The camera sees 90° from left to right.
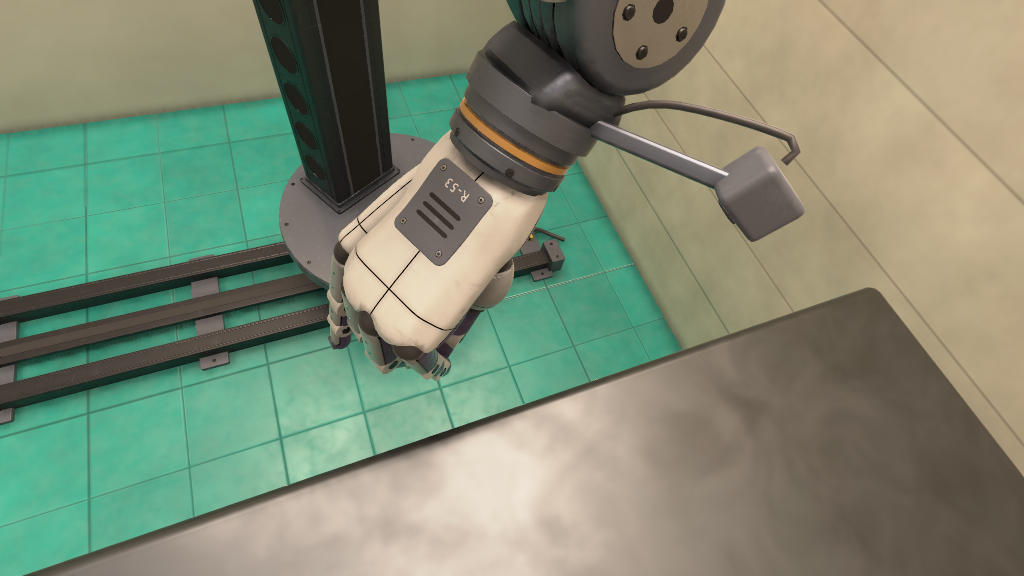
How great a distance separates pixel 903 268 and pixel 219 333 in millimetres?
1330

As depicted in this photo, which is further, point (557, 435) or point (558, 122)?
point (557, 435)

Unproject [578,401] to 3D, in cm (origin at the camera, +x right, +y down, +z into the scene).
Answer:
(4.7, 8.0, 36.2)

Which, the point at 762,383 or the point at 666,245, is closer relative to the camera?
the point at 762,383

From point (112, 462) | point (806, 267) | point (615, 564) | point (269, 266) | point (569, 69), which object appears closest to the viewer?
point (569, 69)

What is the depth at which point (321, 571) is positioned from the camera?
0.954ft

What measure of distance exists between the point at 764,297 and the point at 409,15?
1.269 m

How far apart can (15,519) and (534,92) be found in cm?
134.2

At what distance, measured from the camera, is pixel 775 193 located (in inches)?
7.27

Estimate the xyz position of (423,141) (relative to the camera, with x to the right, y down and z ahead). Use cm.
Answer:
(-21.7, -35.9, 125.3)

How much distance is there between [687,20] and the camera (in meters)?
0.194

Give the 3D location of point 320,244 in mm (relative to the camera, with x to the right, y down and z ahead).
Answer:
(-401, -91, 1071)

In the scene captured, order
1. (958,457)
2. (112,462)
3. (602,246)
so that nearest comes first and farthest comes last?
(958,457), (112,462), (602,246)

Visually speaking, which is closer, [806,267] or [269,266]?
[806,267]

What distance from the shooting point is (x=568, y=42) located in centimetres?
19.0

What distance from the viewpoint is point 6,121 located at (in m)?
1.375

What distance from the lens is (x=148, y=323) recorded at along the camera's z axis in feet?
3.852

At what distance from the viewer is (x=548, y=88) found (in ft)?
0.650

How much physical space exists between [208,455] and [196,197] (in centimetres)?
70.6

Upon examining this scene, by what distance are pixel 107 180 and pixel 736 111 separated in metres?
1.570

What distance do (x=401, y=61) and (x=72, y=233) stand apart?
40.33 inches

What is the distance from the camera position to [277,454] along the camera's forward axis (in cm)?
110.1

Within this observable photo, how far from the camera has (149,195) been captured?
136.9cm
